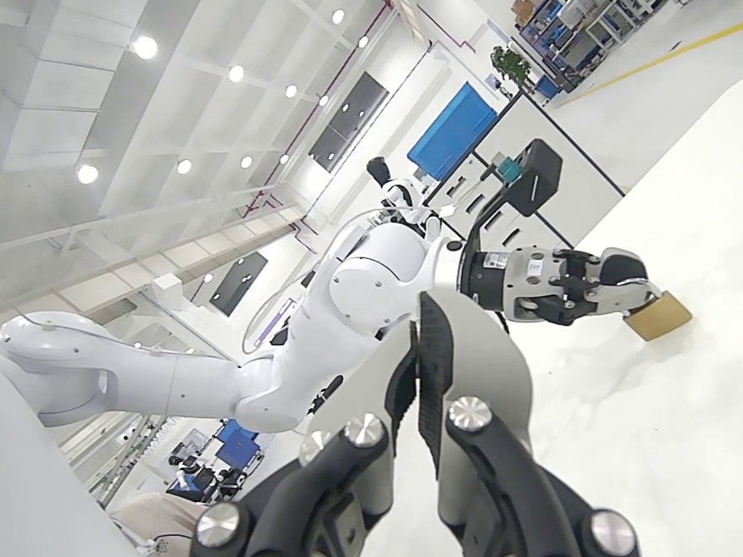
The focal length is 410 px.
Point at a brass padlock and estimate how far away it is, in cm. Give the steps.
Position in the image: (658, 313)
Endpoints: (637, 333), (681, 303)
Apparent size = sqrt((681 - 637)**2 + (333 - 303)**2) = 53 px
Real size ~ 4.3 cm
Distance = focal length * real size / apparent size = 410 * 4.3 / 53 = 33.3 cm
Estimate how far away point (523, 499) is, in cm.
7.1
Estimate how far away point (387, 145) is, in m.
5.618
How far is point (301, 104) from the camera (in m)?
5.667
